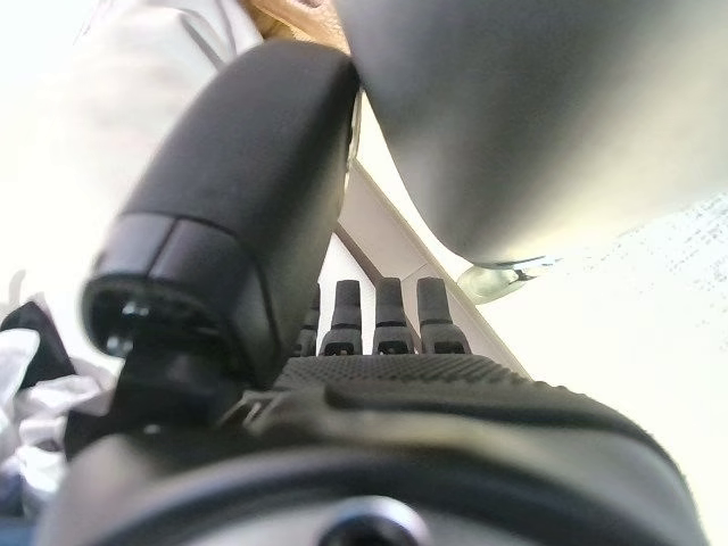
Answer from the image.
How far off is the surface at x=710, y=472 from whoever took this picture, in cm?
Approximately 46.4 centimetres
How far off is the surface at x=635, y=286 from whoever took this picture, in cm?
Approximately 49.3 centimetres
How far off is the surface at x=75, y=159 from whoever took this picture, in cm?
Approximately 41.1 centimetres
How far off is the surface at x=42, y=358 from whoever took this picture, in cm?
Approximately 36.7 centimetres
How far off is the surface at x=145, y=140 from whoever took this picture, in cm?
Approximately 42.5 centimetres
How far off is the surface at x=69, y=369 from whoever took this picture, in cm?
Approximately 36.6 centimetres
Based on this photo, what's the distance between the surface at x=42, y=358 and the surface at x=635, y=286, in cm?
Approximately 75.8 centimetres
